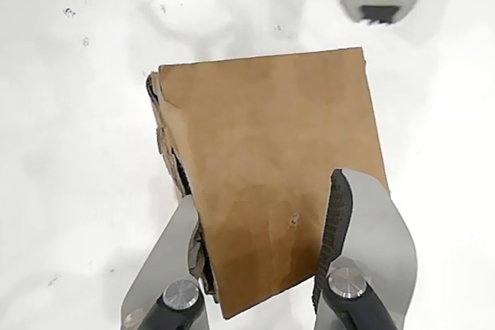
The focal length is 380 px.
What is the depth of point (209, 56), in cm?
21.6
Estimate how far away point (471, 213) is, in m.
0.252
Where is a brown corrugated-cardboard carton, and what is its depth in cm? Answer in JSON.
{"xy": [254, 137], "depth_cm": 12.2}
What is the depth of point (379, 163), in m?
0.144
